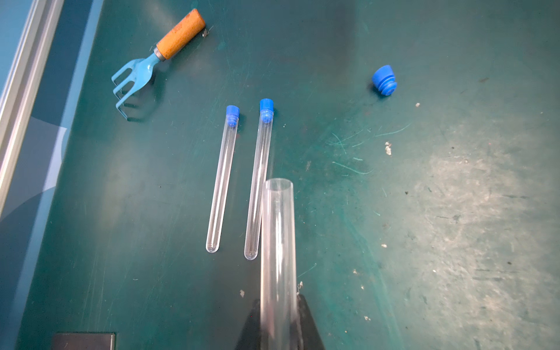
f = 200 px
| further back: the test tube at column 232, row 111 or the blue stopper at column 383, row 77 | the test tube |
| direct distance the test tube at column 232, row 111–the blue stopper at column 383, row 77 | 15.5cm |
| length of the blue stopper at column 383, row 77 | 2.3cm |
